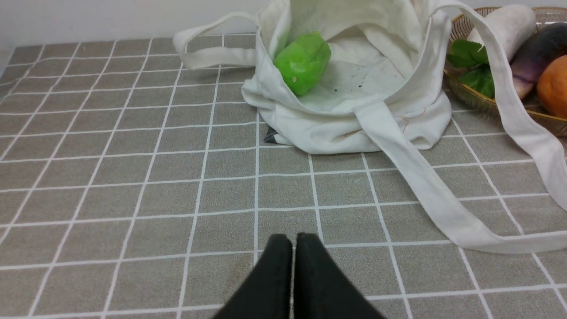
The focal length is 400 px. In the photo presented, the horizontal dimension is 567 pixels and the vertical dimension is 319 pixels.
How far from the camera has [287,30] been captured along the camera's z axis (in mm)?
379

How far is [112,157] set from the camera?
342 millimetres

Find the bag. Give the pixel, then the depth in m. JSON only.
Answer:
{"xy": [350, 128], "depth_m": 0.320}

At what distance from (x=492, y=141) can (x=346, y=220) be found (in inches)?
6.31

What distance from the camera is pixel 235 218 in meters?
0.291

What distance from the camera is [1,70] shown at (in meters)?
0.458

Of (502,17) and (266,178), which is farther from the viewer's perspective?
(502,17)

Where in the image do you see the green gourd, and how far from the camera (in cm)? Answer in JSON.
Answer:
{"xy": [304, 62], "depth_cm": 34.1}

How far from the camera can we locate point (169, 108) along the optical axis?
0.396m

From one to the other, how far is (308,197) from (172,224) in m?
0.102

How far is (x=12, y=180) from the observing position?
0.324m

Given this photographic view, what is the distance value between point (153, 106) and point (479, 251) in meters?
0.315

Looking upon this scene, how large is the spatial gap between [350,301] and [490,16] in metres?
0.436

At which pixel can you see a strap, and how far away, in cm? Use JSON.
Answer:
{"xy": [421, 186], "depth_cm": 27.3}

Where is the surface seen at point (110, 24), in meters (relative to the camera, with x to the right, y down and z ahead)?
(-0.217, -0.175, 0.500)

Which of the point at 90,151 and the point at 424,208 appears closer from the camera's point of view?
the point at 424,208

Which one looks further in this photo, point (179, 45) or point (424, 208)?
point (179, 45)

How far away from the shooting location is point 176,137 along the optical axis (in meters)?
0.362

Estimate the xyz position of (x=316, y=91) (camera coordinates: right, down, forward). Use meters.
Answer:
(0.030, -0.071, 0.387)

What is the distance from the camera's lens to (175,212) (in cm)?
29.6
